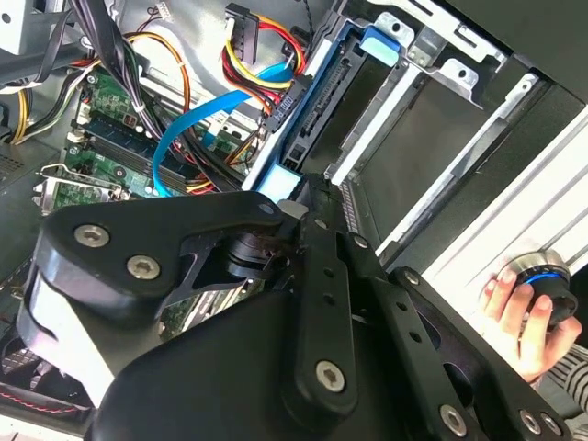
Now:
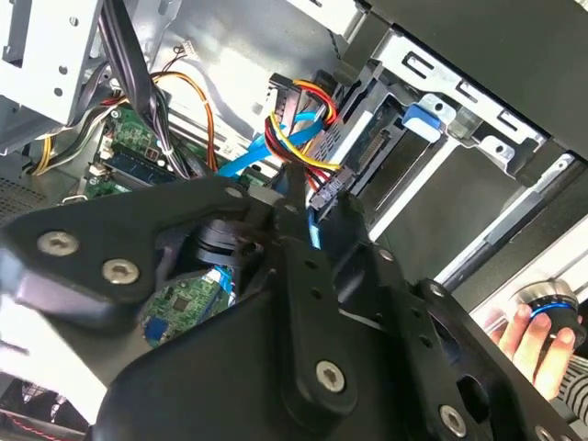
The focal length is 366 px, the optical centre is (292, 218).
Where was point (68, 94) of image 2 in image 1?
[16, 20]
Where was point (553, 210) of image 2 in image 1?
[519, 135]
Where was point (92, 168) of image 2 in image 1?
[69, 135]
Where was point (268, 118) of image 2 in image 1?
[225, 48]
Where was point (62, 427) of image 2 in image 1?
[41, 395]
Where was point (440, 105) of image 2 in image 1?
[397, 25]
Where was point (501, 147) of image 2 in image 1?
[463, 71]
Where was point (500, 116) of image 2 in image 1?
[457, 30]
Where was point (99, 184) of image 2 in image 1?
[79, 153]
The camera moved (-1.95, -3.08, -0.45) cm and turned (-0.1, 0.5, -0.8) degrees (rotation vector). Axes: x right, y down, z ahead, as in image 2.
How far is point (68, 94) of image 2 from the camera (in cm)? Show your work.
Same point in image 1: (16, 20)
Lens distortion: small
Corrected for the turn = (16, 20) rotated by (0.1, -0.5, 0.8) degrees = (14, 14)
Disparity in y = 14 − 94 = -80 px
Pixels from centre = 14 − 218 = -204 px
Depth = (focal length × move down − pixels from centre × move ahead) / disparity = (366 × (-3.08) − (-204) × (-0.45)) / (-80) = (-1127.28 − 91.8) / (-80) = -1219.08 / (-80) = 15.2 cm
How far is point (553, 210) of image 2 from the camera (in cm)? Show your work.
Same point in image 1: (519, 135)
Lens distortion: small
Corrected for the turn = (519, 135) rotated by (0.1, -0.5, 0.8) degrees = (516, 138)
Disparity in y = 138 − 210 = -72 px
Pixels from centre = 138 − 218 = -80 px
Depth = (focal length × move down − pixels from centre × move ahead) / disparity = (366 × (-3.08) − (-80) × (-0.45)) / (-72) = (-1127.28 − 36) / (-72) = -1163.28 / (-72) = 16.2 cm
